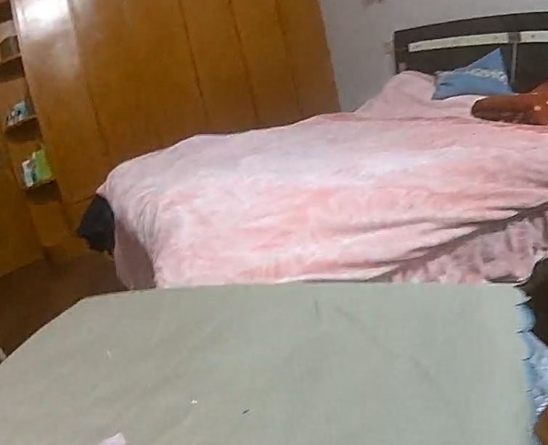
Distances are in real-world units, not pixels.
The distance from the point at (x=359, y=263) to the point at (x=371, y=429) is 17.4 in.
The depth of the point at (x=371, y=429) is 10.1 in.
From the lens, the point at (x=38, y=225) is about 123.7 in away.
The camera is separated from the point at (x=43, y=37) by 105.9 in.
